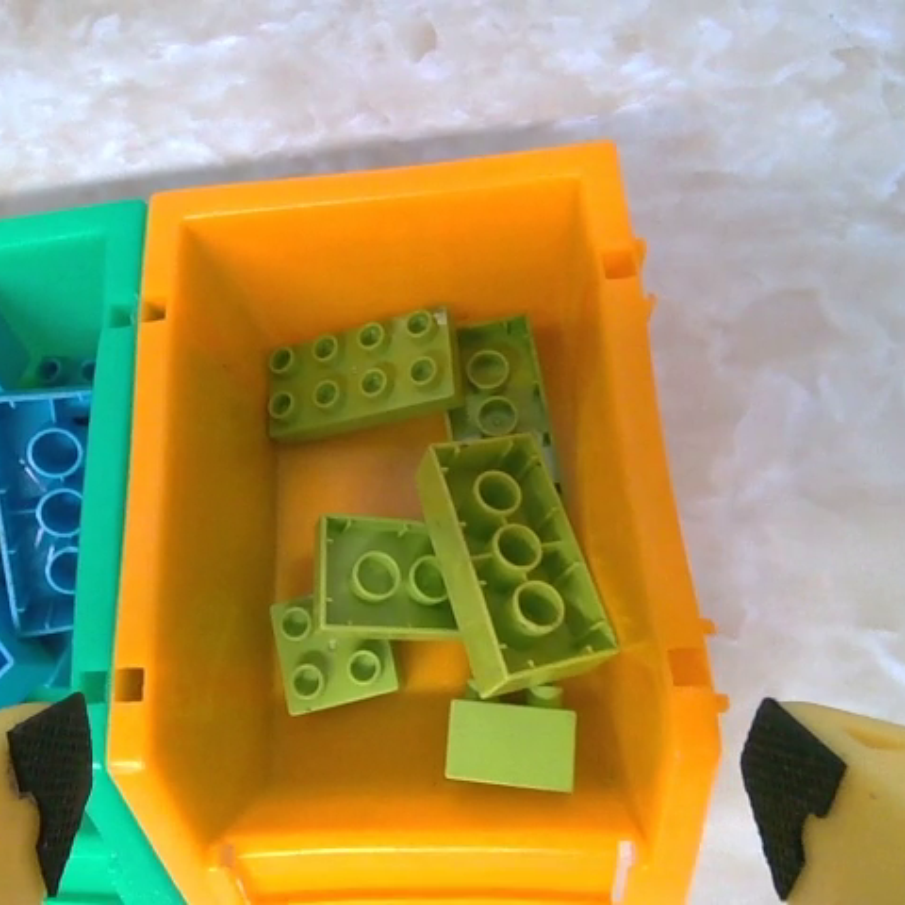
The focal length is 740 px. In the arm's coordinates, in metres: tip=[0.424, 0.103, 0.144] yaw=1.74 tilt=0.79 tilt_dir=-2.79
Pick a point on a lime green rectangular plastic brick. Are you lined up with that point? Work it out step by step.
Lime green rectangular plastic brick: at (532, 621)
Where the gripper would land if it went straight down: (481, 723)
Offset right in the picture ≈ 0.014 m
Offset up in the picture ≈ 0.024 m
Picture right, in the arm's axes = (cos(yaw), sin(yaw)) = (cos(1.74), sin(1.74)) = (-0.168, 0.986)
Picture up, in the arm's axes = (-sin(yaw), cos(yaw)) = (-0.986, -0.168)
Move = offset right · picture right + offset up · picture up = 0.014 · (-0.168, 0.986) + 0.024 · (-0.986, -0.168) = (-0.026, 0.010) m
New position = tip + move = (0.424, 0.103) + (-0.026, 0.010) = (0.398, 0.113) m
Distance to move = √((-0.026)² + 0.010²) = 0.028 m
Lined up (within 0.02 m)? 0.028 ≥ 0.02, so no
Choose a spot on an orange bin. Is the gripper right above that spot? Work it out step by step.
Orange bin: at (261, 802)
Where the gripper would land if it went straight down: (481, 723)
Offset right in the picture ≈ -0.061 m
Offset up in the picture ≈ -0.021 m
Picture right, in the arm's axes = (cos(yaw), sin(yaw)) = (cos(1.74), sin(1.74)) = (-0.168, 0.986)
Picture up, in the arm's axes = (-sin(yaw), cos(yaw)) = (-0.986, -0.168)
Move = offset right · picture right + offset up · picture up = -0.061 · (-0.168, 0.986) + (-0.021) · (-0.986, -0.168) = (0.031, -0.057) m
New position = tip + move = (0.424, 0.103) + (0.031, -0.057) = (0.455, 0.046) m
Distance to move = √(0.031² + (-0.057)²) = 0.065 m
Lined up (within 0.02 m)? 0.065 ≥ 0.02, so no
